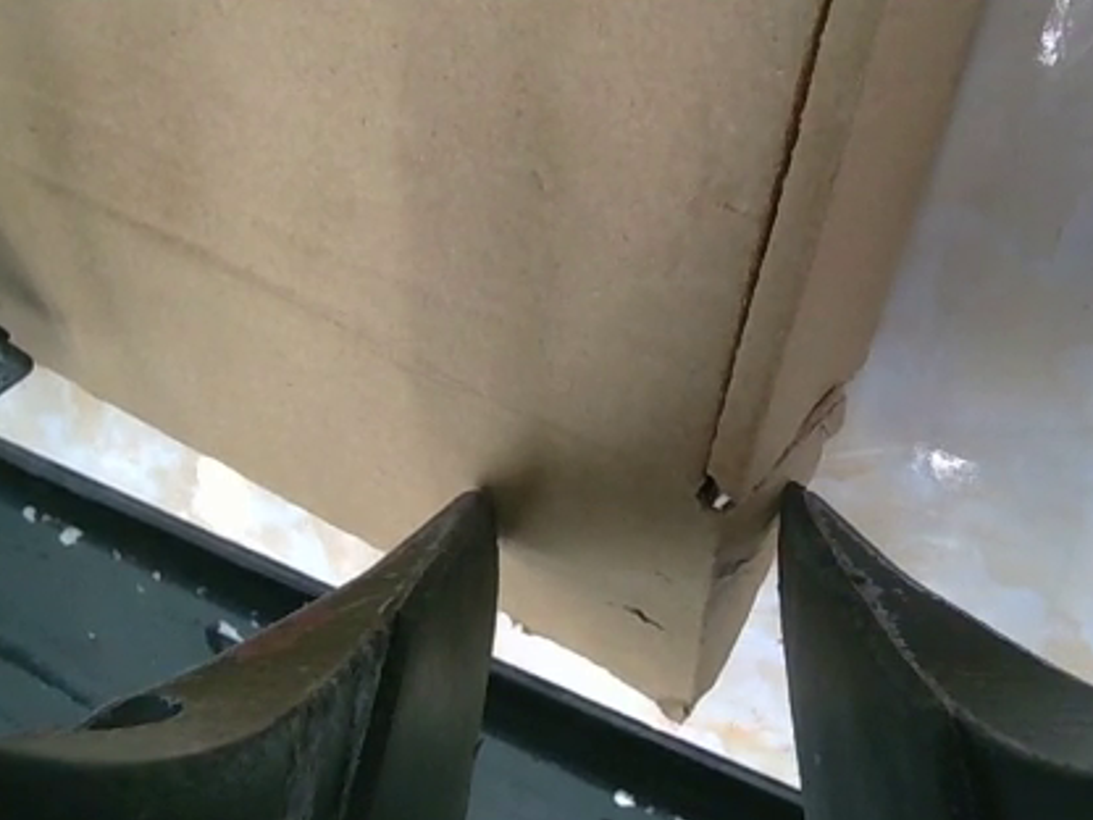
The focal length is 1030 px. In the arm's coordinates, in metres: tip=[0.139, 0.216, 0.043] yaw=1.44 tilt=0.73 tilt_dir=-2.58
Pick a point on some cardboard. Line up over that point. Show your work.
Cardboard: pixel (434, 116)
Spot straight below the gripper: (638, 508)
Error right in the image: about -0.014 m
Error up in the image: about 0.056 m
Image right, in the arm's axes = (cos(yaw), sin(yaw)) = (cos(1.44), sin(1.44)) = (0.130, 0.991)
Image up, in the arm's axes = (-sin(yaw), cos(yaw)) = (-0.991, 0.130)
Move = error right * image right + error up * image up = -0.014 * (0.130, 0.991) + 0.056 * (-0.991, 0.130) = (-0.057, -0.007) m
Goal = tip + move = (0.139, 0.216) + (-0.057, -0.007) = (0.082, 0.209) m
Length of the move = sqrt((-0.057)^2 + (-0.007)^2) = 0.057 m
Lined up before moving (within 0.02 m)? 0.057 >= 0.02, so no
